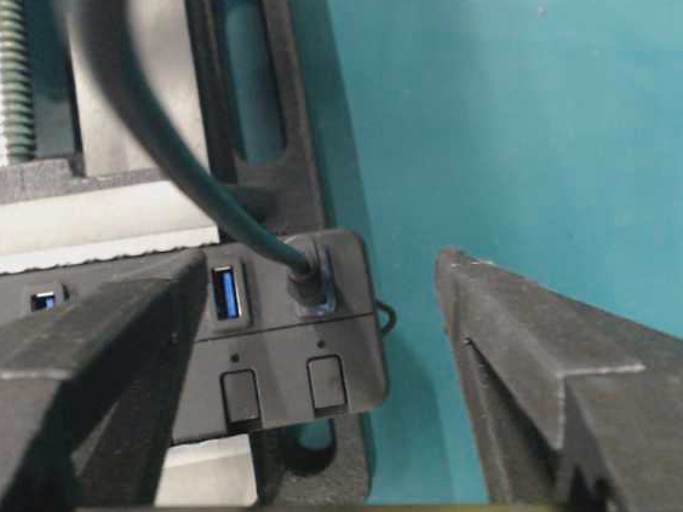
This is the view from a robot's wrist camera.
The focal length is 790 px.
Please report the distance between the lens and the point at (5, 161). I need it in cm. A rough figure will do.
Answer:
20 centimeters
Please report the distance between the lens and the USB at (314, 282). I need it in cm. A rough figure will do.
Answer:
16 centimeters
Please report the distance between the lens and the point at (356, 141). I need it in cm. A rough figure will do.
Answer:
25 centimeters
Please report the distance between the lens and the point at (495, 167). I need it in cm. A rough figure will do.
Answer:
25 centimeters
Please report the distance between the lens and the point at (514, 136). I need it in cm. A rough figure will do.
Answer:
26 centimeters
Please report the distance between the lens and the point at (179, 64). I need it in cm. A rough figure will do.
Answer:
22 centimeters
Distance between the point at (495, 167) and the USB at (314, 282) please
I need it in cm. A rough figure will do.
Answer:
11 centimeters
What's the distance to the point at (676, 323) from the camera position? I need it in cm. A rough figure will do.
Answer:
25 centimeters
